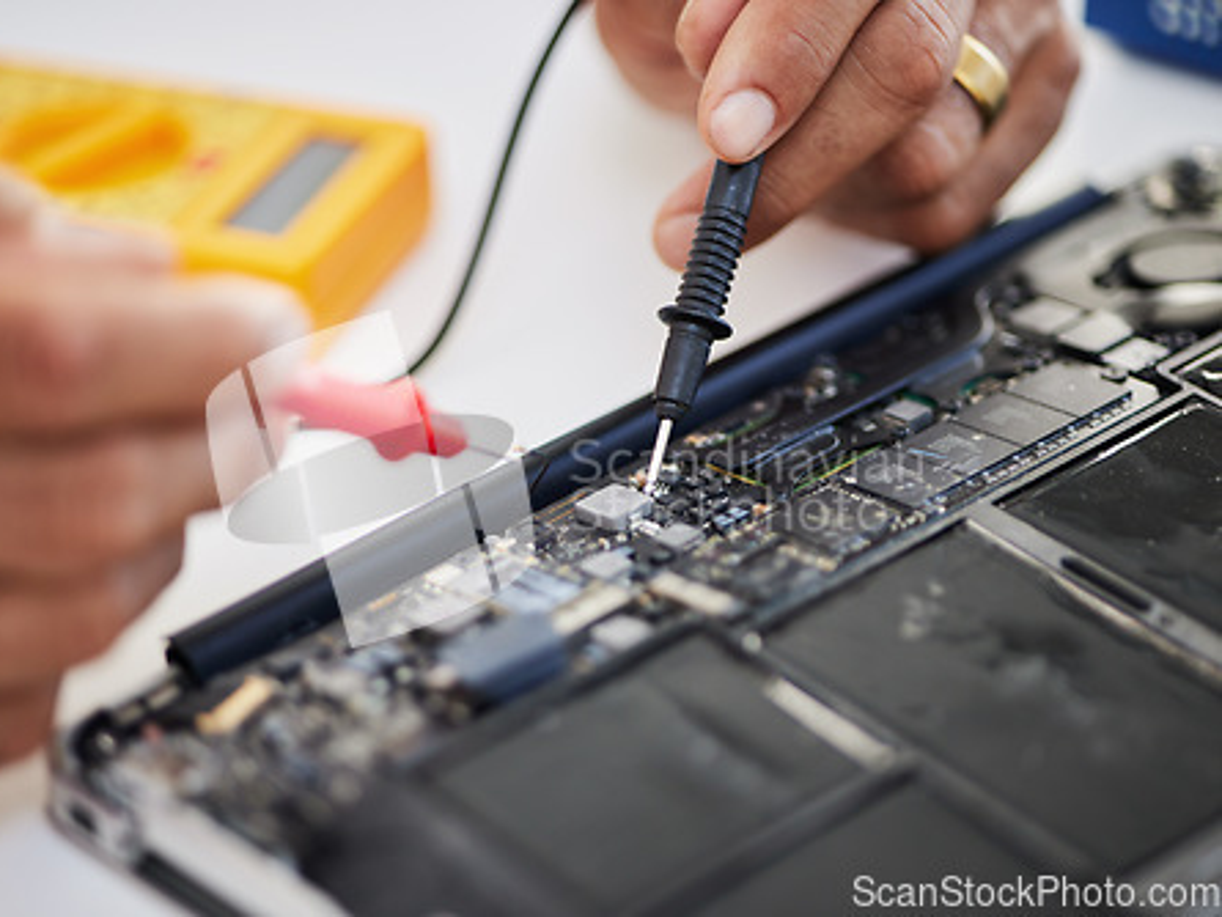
The multimeter display screen has a depth from the camera of 54.6 centimetres.
The distance between the lens and pixel [855, 767] is 36.3 centimetres.
A string stretched from pixel [1102, 470] to the multimeter display screen at [292, 188] would measure 21.6 centimetres.
Comparing how far pixel [951, 122] and pixel [1102, 470] are from the camera, the nearer is pixel [1102, 470].
Along the camera's viewing axis, pixel [874, 520] is 41.0 centimetres out.
From pixel [855, 767] to pixel [874, 520] it is 6.2 centimetres.
